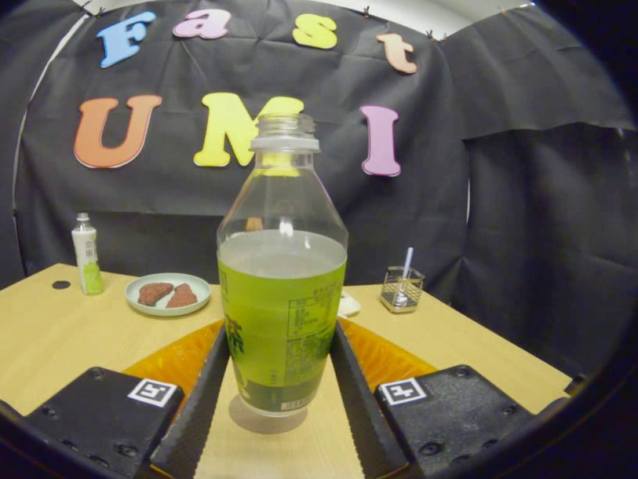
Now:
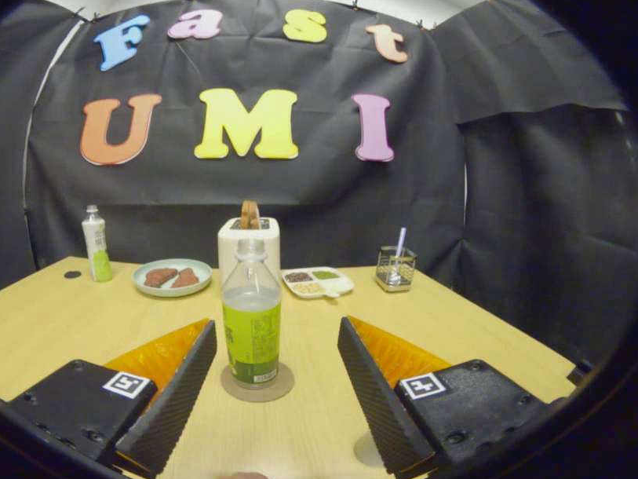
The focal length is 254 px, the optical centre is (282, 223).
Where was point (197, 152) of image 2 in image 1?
[196, 159]
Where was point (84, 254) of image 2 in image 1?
[74, 264]
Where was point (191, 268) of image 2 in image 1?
[188, 285]
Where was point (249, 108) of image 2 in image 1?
[253, 115]
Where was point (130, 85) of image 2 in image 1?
[130, 84]
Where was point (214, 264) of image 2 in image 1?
[214, 279]
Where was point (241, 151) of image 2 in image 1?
[243, 160]
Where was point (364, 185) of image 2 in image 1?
[368, 200]
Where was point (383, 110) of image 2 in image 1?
[391, 123]
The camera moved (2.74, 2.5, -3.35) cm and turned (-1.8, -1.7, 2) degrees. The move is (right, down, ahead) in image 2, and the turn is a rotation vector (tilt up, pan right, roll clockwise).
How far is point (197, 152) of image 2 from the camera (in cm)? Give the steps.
Match in image 1: (196, 159)
Lens distortion: too large to triangulate
Depth ~ 74.4 cm
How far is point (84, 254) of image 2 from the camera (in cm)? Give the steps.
Match in image 1: (74, 264)
Lens distortion: too large to triangulate
Depth ~ 67.2 cm
